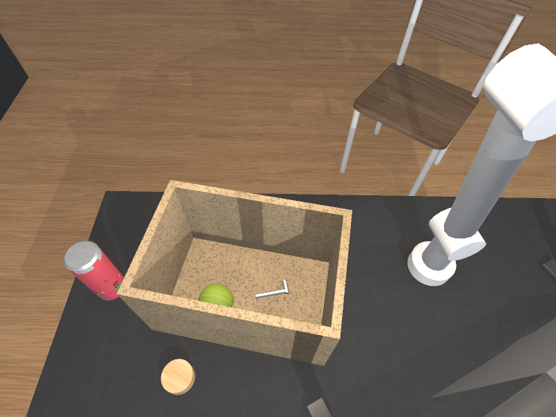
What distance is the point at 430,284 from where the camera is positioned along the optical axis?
66.3 centimetres

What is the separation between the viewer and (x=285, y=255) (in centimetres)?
70.0

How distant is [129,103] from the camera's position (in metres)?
2.244

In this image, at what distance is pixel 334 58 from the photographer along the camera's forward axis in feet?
8.361

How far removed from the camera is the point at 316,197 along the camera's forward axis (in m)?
0.785

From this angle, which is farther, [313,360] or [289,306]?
[289,306]

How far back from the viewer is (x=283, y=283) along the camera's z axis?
661 mm

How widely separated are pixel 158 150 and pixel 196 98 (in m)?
0.481

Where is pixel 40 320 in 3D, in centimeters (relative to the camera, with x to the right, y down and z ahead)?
(-98.3, 46.5, 148.0)

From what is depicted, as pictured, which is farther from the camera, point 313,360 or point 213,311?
point 313,360

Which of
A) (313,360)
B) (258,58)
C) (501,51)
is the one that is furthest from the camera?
(258,58)

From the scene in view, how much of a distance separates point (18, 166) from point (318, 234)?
2.010 metres

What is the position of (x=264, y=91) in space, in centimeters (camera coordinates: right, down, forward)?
(-8.8, -76.4, 233.0)

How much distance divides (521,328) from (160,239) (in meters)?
0.639

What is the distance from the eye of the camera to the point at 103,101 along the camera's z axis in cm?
225.1

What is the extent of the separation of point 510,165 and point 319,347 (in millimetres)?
331

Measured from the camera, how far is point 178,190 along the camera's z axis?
58.7cm

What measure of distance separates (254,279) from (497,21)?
1.422 m

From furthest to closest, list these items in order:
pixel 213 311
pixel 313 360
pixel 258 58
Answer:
pixel 258 58, pixel 313 360, pixel 213 311

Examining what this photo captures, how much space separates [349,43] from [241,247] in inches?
95.17

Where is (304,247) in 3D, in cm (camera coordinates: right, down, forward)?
(4.8, 7.1, 66.2)

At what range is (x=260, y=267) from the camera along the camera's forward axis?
684 mm

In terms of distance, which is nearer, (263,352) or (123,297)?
(123,297)
